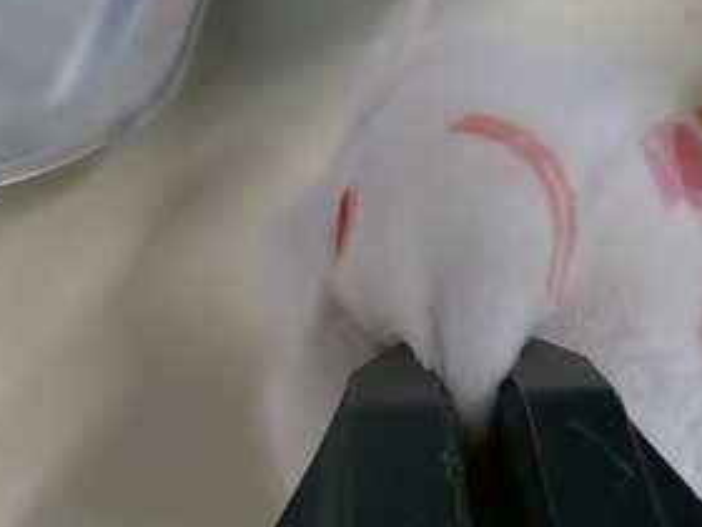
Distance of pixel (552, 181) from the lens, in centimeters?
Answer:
9.7 cm
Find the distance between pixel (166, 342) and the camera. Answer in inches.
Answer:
6.1 in
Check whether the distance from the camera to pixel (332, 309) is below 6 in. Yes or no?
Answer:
yes
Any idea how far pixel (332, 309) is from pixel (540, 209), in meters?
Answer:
0.022 m
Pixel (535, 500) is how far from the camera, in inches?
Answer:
2.7 in
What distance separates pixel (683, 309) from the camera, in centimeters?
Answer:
10.0 cm
